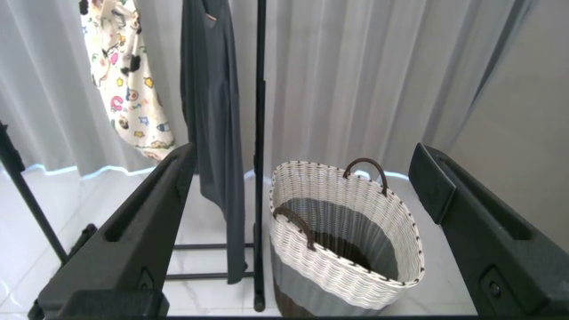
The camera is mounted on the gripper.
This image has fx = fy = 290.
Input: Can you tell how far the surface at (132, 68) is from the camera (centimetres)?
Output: 62.9 centimetres
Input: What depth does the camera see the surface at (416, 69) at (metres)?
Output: 1.467 metres
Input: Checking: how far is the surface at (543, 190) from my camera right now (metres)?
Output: 0.971 metres
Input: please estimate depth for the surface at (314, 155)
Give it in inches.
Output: 66.3 inches
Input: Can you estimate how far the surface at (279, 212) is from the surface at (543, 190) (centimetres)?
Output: 93.3 centimetres
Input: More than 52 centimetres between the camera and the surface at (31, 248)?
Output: yes
